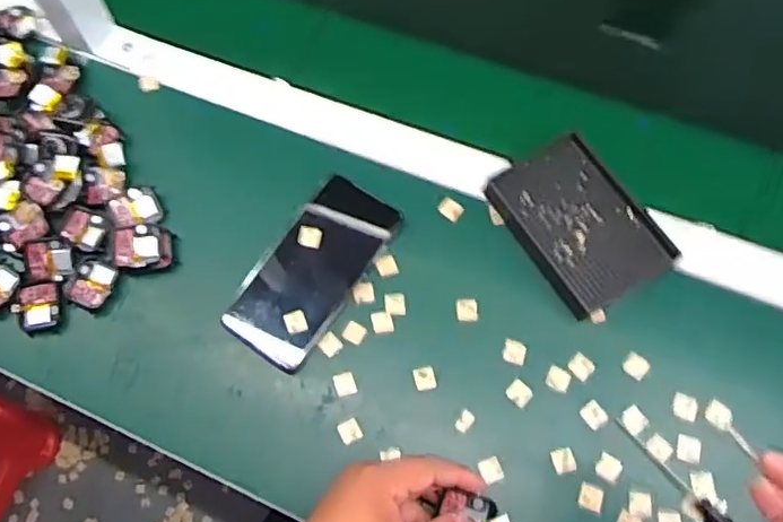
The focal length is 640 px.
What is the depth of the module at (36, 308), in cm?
54.1
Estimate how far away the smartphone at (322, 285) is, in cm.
53.0
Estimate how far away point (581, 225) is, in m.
0.511
